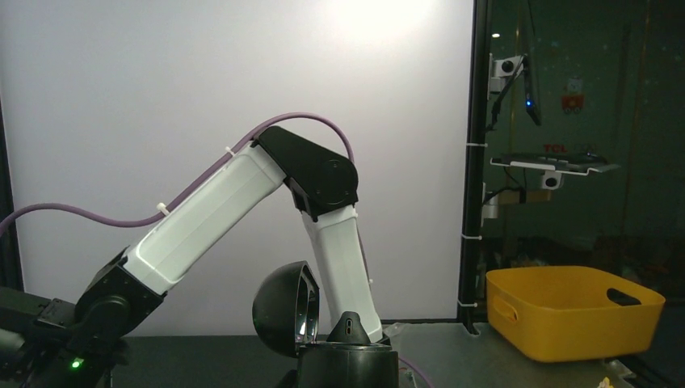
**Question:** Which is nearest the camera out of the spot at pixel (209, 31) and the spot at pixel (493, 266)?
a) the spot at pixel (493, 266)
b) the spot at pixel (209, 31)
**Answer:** b)

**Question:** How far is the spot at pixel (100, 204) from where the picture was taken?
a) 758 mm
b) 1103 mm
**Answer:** a)

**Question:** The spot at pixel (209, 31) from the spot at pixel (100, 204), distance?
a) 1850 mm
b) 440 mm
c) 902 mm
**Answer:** b)

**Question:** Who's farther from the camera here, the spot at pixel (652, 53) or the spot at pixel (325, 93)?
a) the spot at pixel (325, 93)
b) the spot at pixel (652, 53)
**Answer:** b)

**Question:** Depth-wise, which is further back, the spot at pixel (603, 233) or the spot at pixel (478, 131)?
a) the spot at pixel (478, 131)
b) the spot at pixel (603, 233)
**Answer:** b)

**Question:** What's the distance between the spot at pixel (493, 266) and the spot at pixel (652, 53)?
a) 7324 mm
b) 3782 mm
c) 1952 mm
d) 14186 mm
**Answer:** c)

